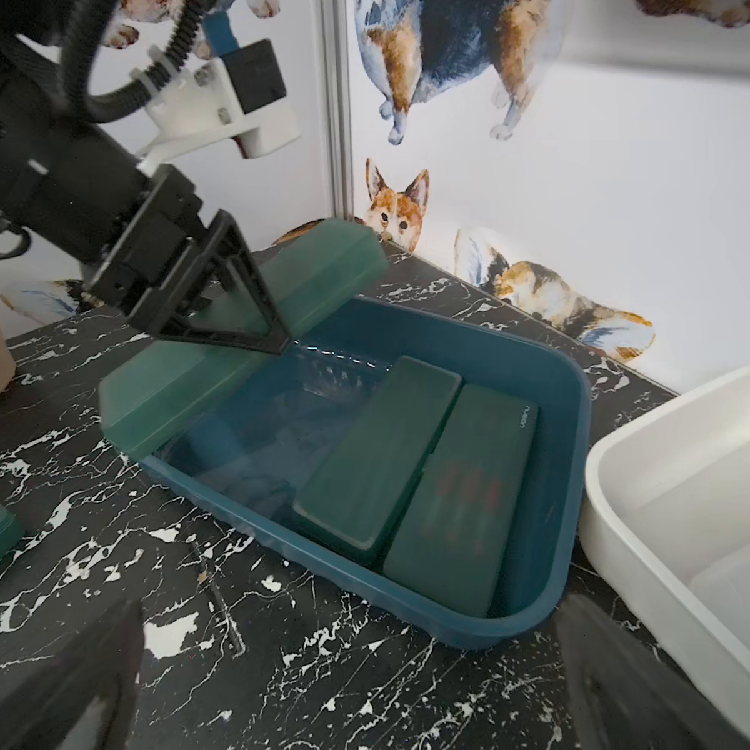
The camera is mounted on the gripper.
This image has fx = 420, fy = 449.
Horizontal move in the image needed to bring the teal storage box located at x=514, y=622 to the dark green pencil case located at x=222, y=365: left.
Toward the dark green pencil case located at x=222, y=365, the teal storage box located at x=514, y=622 must move in the image in this vertical direction: up.
